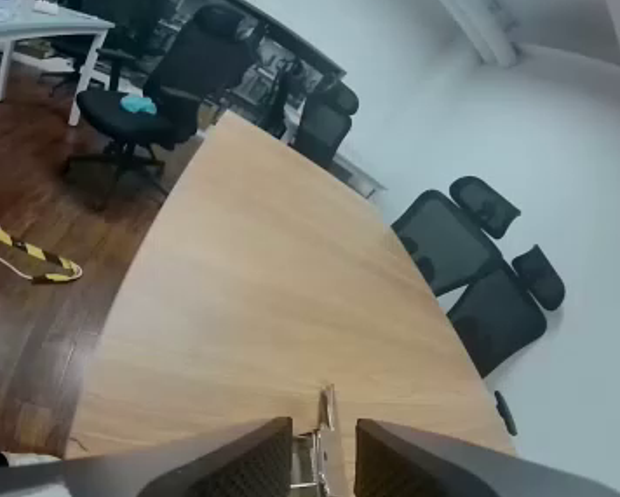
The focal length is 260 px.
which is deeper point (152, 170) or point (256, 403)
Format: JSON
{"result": "point (152, 170)"}
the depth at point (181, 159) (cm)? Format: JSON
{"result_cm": 169.4}
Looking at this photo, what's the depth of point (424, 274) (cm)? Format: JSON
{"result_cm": 88.8}
